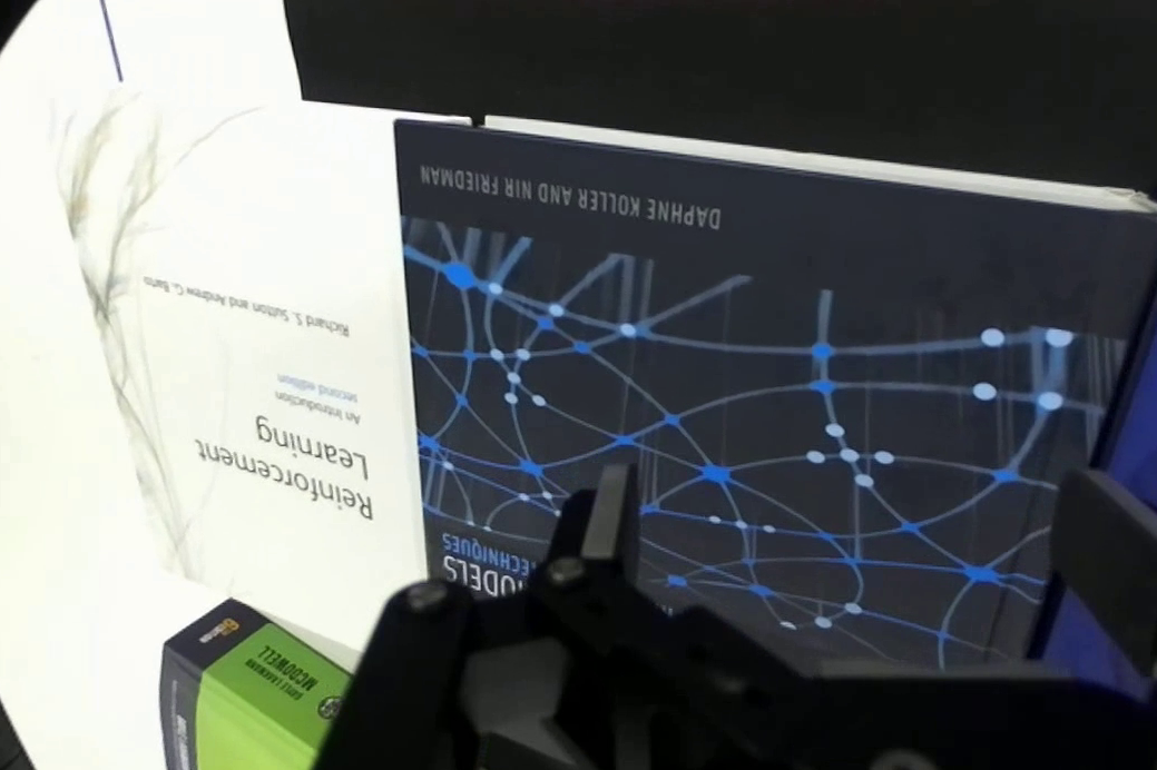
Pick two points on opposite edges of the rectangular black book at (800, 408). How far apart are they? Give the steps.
True size ≈ 21.4 cm
Opposite edges: (412, 363), (1092, 442)
Size in pixels = sqrt((1092 - 412)^2 + (442 - 363)^2) = 685 px
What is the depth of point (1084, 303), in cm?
18.1
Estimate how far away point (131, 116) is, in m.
0.291
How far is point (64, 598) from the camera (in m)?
0.552
